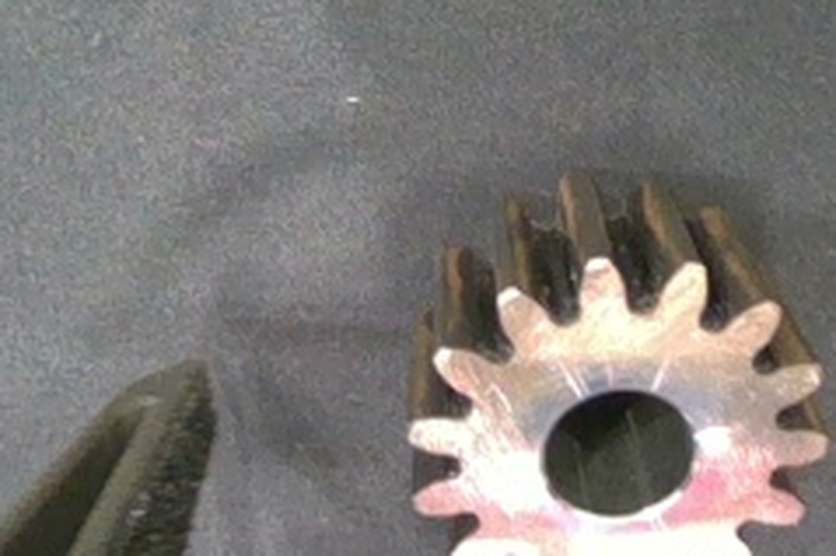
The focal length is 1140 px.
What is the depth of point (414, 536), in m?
0.146
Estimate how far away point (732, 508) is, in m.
0.115
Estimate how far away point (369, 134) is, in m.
0.117
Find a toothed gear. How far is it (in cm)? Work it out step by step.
Location: (624, 319)
Endpoints: (413, 373), (818, 428)
Apparent size = sqrt((818 - 413)^2 + (428 - 373)^2) = 409 px
Physical size ≈ 4.0 cm
Depth = focal length * physical size / apparent size = 1140 * 4.0 / 409 = 11.1 cm
